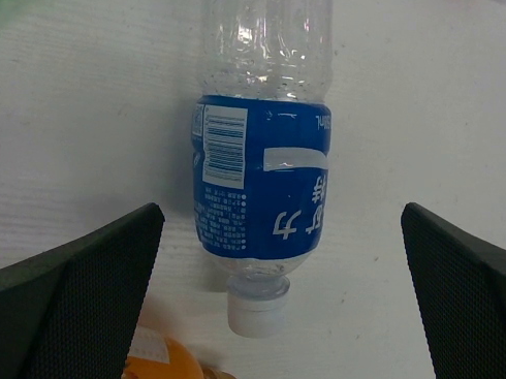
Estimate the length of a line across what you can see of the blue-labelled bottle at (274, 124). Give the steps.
True size ≈ 6.1 cm
Edges: (193, 120), (330, 127)
Size in pixels = √((330 - 193)² + (127 - 120)²) = 137 px
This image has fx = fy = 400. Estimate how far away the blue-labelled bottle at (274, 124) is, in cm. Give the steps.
Depth = focal length × true size / size in pixels = 400 × 6.1 / 137 = 17.8 cm
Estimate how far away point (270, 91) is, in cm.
17.1
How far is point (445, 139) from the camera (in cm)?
28.6
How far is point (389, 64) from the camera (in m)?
0.258
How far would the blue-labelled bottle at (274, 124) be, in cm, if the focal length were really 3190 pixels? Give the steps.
Depth = focal length × true size / size in pixels = 3190 × 6.1 / 137 = 142.0 cm
